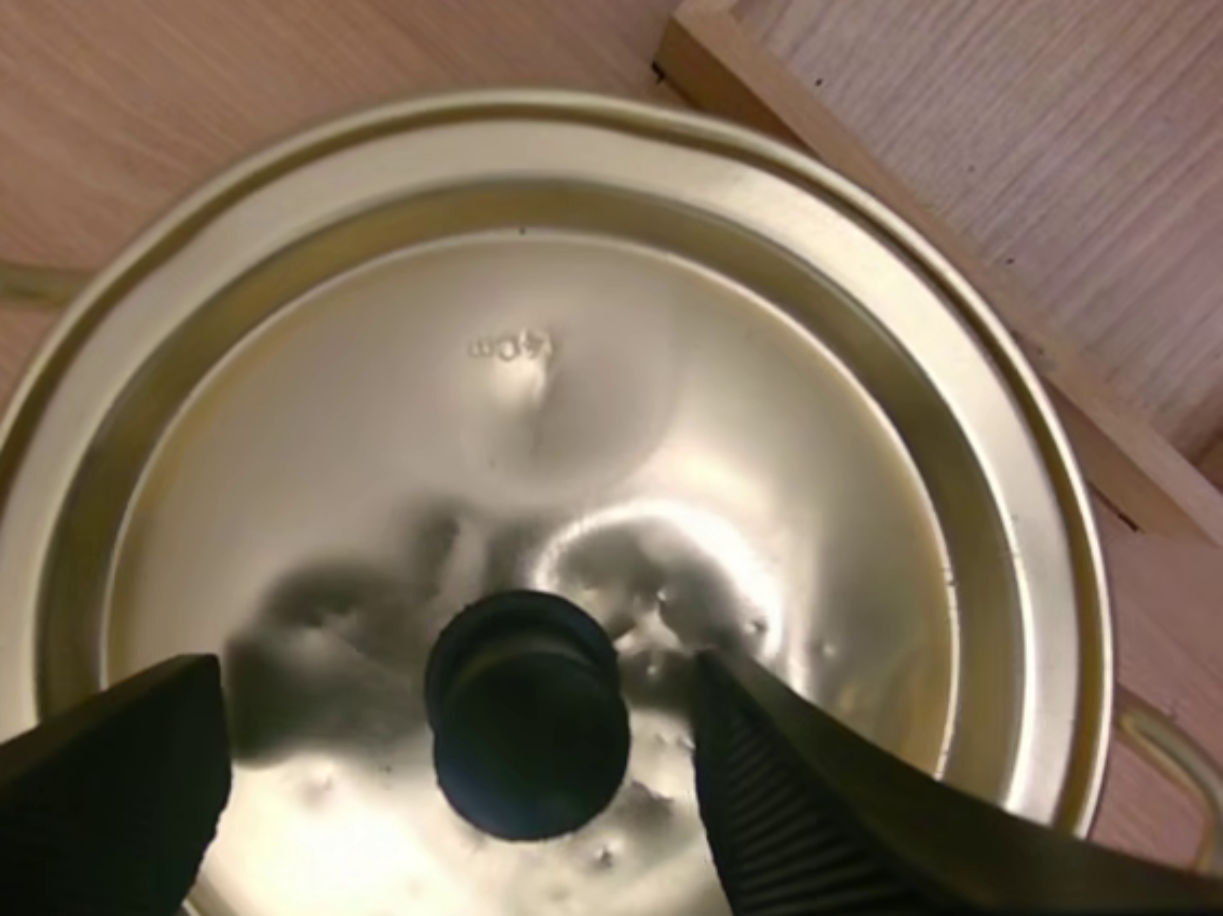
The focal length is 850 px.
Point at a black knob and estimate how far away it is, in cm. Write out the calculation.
Pixel: (528, 711)
Opposite edges: (433, 730), (623, 700)
Size in pixels = √((623 − 433)² + (730 − 700)²) = 192 px
Actual size ≈ 2.5 cm
Depth = focal length × actual size / size in pixels = 850 × 2.5 / 192 = 11.1 cm
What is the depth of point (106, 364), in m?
0.121
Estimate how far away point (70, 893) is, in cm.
9.2
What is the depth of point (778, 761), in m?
0.097
